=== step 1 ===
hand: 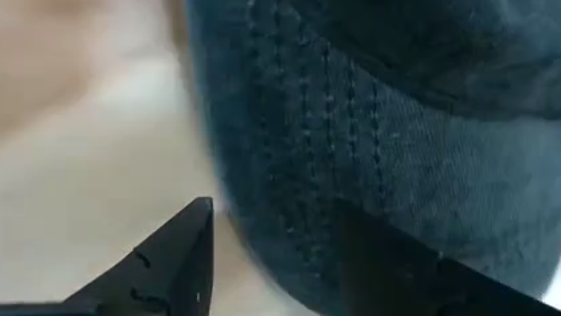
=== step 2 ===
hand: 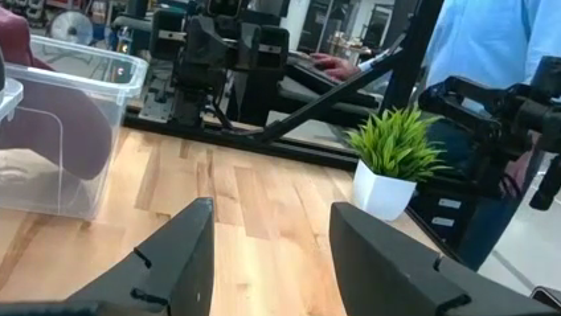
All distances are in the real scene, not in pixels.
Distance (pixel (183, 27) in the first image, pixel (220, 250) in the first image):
8.0 centimeters.
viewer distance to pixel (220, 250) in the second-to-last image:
15.6 centimeters.
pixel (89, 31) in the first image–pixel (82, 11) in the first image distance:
0.5 centimeters.
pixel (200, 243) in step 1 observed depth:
8.2 centimeters.
